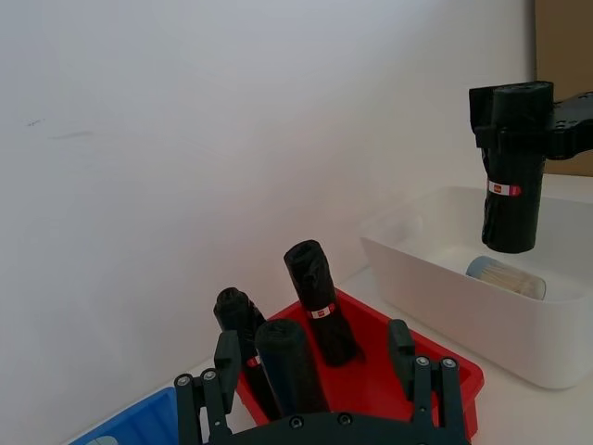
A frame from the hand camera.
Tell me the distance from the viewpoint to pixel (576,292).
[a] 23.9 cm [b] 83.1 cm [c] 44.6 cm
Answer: [c]
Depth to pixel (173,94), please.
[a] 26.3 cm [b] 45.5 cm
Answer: [b]
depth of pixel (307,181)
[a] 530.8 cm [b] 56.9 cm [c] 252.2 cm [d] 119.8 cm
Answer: [b]
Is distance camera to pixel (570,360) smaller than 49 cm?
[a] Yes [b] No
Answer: [a]
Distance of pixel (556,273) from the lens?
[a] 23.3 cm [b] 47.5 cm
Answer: [b]
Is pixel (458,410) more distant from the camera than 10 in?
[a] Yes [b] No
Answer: [b]
